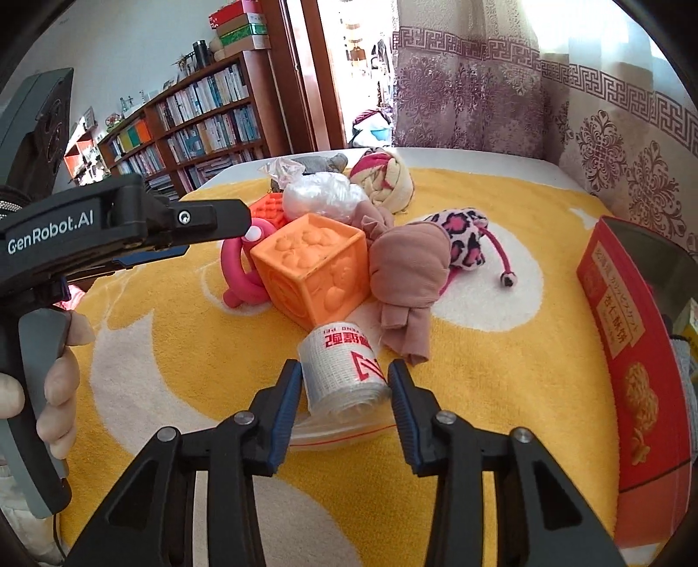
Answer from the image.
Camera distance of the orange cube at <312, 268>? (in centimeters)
It's roughly 14.1 cm from the lens.

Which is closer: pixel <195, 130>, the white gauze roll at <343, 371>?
The white gauze roll at <343, 371>, it seems.

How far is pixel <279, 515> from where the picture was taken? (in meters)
Around 0.095 m.

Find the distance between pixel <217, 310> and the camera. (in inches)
8.1 in from the camera.

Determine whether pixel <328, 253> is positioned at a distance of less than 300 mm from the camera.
Yes

